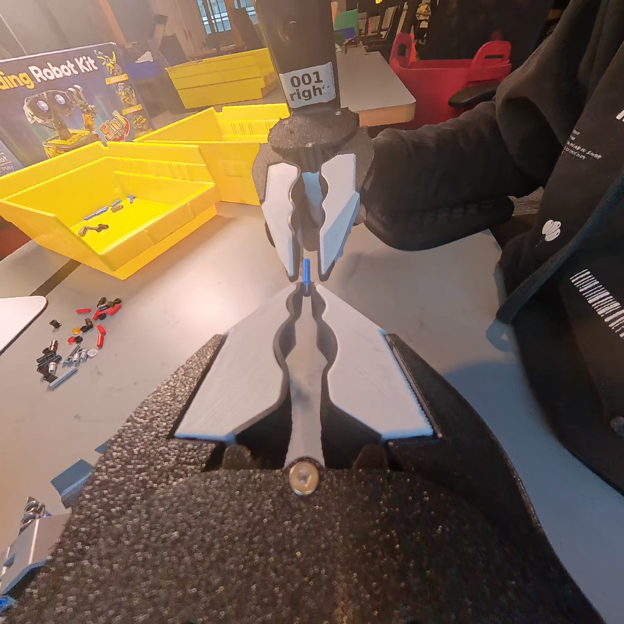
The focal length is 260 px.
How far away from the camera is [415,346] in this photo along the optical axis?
0.23 m

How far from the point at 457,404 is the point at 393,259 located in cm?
26.1

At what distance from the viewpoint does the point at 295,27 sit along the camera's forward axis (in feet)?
0.54

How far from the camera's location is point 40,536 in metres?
0.13

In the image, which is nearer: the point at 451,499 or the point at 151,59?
the point at 451,499

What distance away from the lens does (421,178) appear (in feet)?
1.03

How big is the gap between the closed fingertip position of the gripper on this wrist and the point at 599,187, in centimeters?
20.4

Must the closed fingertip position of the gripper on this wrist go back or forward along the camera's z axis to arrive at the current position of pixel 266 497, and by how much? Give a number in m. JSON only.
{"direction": "back", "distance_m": 0.104}

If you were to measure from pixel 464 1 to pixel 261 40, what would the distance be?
6.287 ft

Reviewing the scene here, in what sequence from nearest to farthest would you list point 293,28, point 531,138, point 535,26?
1. point 293,28
2. point 531,138
3. point 535,26

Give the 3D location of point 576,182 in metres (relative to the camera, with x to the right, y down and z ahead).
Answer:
(0.195, -0.096, 0.193)

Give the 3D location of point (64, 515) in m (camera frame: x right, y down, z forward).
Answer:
(-0.138, 0.113, 0.146)

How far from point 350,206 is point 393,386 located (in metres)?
0.13

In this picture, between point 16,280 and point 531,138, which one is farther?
point 16,280

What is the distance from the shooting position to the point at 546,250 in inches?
8.27

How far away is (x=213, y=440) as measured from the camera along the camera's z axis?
0.06 metres

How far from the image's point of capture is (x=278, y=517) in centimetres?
4.7

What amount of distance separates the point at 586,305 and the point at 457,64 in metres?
1.22

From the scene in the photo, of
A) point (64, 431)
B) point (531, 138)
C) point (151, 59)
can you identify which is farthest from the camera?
point (151, 59)

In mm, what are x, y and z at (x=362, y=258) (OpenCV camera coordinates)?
(62, -65, 321)

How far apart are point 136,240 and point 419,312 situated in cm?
35.1

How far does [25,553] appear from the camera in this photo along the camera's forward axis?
127 mm

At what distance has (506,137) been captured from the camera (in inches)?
11.41

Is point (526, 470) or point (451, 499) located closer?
point (451, 499)

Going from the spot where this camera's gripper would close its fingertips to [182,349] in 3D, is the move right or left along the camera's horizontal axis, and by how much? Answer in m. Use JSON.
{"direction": "left", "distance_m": 0.130}

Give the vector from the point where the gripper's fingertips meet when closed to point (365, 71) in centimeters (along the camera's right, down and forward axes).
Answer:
(18.2, -80.6, 74.0)

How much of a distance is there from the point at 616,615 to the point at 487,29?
1.43 m
